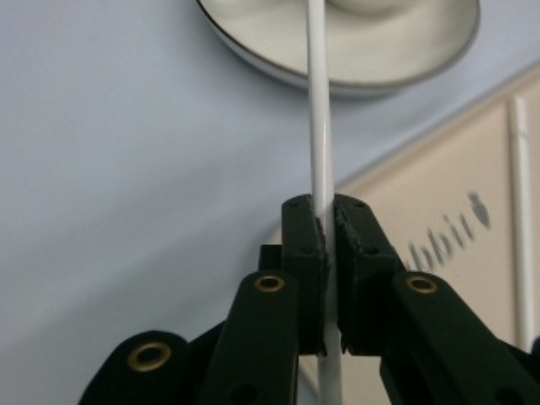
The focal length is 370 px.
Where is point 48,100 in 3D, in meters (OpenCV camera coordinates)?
(-0.120, -0.055, 0.204)

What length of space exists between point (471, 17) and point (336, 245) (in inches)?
8.17

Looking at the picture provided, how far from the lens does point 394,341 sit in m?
0.071

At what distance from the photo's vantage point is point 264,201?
0.188 m

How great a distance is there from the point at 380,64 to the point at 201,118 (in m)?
0.115

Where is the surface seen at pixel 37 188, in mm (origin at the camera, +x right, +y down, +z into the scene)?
(-112, -7, 183)

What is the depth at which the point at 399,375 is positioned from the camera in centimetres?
6.9

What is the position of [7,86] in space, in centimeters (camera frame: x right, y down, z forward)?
(-14.2, -6.3, 20.6)

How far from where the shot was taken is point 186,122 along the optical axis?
205 mm

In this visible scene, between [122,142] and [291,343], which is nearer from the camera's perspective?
[291,343]

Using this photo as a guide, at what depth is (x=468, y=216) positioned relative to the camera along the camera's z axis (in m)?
0.190

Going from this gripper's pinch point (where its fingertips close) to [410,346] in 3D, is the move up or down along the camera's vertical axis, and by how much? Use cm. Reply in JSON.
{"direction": "down", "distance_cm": 1.7}

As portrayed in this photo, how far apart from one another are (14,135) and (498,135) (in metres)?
0.271

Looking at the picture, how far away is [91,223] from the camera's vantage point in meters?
0.178

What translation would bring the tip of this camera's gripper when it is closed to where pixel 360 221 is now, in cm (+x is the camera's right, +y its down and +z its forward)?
(0.6, -0.3, -2.5)

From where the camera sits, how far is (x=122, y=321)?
16.0cm

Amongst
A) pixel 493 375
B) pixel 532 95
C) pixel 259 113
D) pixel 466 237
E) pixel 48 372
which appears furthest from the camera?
pixel 532 95

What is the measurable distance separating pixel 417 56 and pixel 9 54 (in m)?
0.241

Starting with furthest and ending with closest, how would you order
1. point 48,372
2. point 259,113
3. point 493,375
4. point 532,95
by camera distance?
point 532,95, point 259,113, point 48,372, point 493,375

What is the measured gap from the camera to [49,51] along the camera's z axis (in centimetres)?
21.8

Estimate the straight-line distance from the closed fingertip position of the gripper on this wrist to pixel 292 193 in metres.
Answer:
0.080

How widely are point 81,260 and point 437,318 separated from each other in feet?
0.519

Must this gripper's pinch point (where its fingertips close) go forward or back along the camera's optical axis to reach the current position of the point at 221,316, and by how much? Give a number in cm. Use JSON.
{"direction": "forward", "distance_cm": 5.0}

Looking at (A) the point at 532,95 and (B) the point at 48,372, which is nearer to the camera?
(B) the point at 48,372

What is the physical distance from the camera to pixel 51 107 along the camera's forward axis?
20.3 cm

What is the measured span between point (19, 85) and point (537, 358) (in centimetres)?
25.1

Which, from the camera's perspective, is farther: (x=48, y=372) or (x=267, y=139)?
(x=267, y=139)
